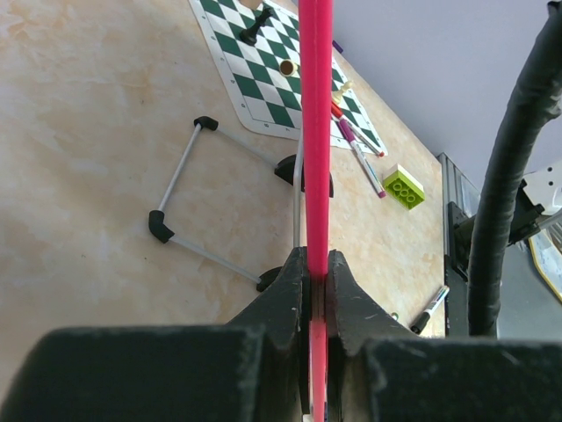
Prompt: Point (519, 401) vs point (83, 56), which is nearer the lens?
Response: Point (519, 401)

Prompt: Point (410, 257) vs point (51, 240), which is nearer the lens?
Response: Point (51, 240)

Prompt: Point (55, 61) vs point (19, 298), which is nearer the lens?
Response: Point (19, 298)

